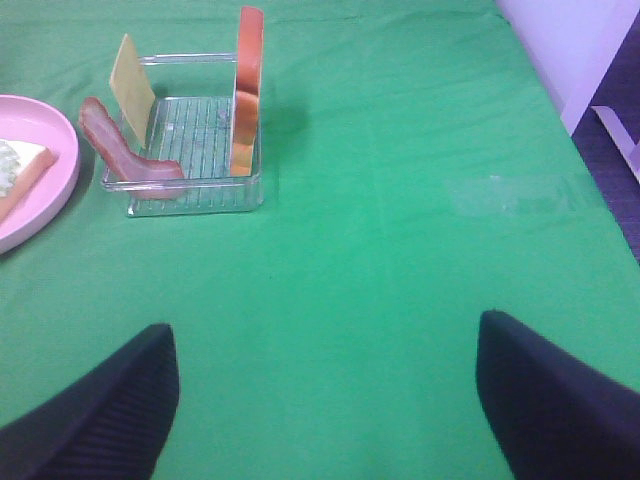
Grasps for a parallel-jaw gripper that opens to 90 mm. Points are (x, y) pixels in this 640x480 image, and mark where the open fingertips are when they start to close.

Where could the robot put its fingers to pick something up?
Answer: [[102, 80], [155, 84]]

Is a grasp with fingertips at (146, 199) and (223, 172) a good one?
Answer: No

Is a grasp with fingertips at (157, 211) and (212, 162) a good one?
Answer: No

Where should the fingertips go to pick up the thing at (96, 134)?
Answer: [[183, 216], [188, 158]]

